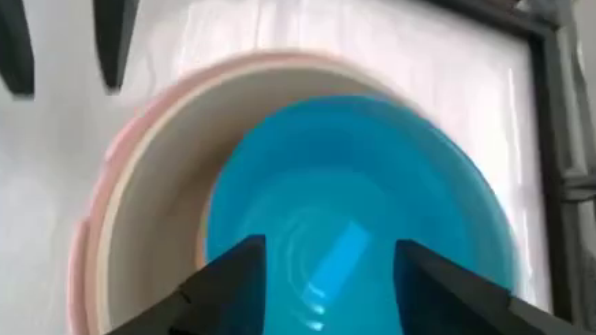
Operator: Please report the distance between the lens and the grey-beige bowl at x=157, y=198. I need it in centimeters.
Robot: It's 18.4cm away.
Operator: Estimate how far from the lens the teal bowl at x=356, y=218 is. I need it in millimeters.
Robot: 219mm or so.
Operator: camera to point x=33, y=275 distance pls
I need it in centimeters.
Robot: Looks like 20.5cm.
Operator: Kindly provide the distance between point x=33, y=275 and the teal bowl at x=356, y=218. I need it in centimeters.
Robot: Approximately 15.7cm.
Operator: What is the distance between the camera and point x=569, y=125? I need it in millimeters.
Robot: Roughly 379mm from the viewpoint.
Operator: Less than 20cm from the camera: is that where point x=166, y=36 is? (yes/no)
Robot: No.
